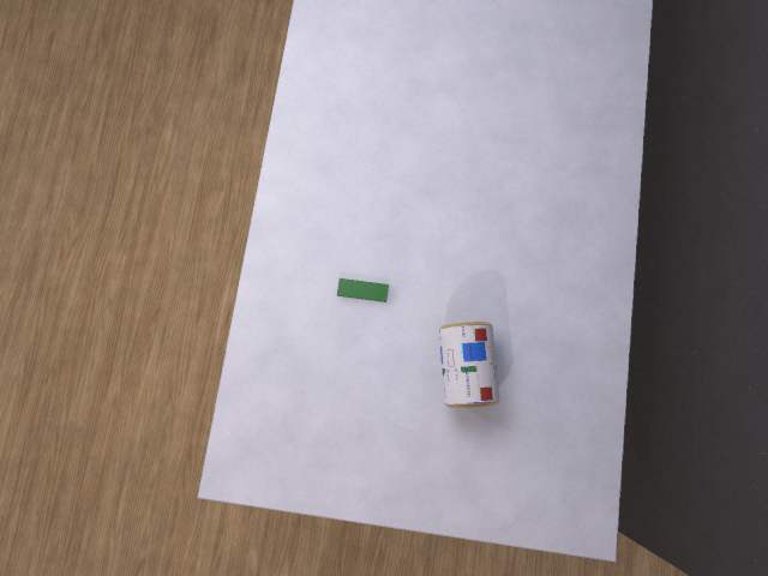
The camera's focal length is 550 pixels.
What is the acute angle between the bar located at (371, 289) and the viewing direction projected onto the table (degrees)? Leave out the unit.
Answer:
83
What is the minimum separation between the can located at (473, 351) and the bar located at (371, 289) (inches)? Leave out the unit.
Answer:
3.4
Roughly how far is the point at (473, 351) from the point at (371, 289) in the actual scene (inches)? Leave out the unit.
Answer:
6.9
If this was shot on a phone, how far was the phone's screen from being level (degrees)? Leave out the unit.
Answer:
10
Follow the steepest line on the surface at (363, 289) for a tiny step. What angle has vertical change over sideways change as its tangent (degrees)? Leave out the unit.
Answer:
0
